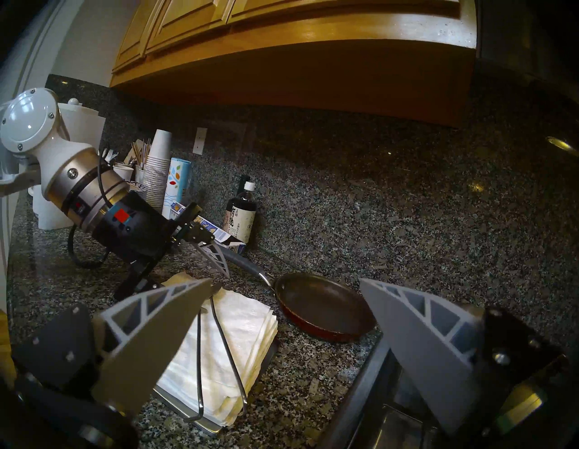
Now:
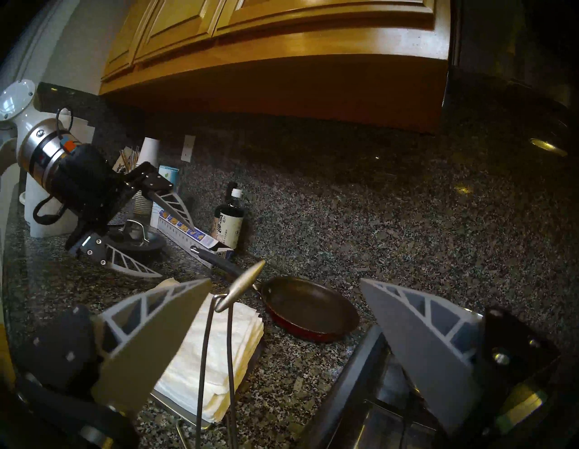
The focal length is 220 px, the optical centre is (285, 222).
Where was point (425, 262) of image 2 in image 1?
[445, 261]
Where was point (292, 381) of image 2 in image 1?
[308, 383]
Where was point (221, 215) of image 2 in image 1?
[233, 208]
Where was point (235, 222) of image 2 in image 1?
[247, 216]
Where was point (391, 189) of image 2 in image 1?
[411, 184]
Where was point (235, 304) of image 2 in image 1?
[248, 300]
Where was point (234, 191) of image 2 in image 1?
[247, 184]
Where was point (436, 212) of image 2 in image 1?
[458, 208]
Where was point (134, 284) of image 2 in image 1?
[145, 277]
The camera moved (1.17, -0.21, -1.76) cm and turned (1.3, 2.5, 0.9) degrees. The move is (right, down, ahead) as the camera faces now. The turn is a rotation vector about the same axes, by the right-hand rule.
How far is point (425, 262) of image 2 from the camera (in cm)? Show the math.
Same point in image 1: (445, 261)
Lens distortion: too large to triangulate
Estimated depth: about 46.8 cm
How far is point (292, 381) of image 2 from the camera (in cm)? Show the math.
Same point in image 1: (308, 383)
Lens distortion: too large to triangulate
Estimated depth: about 28.7 cm
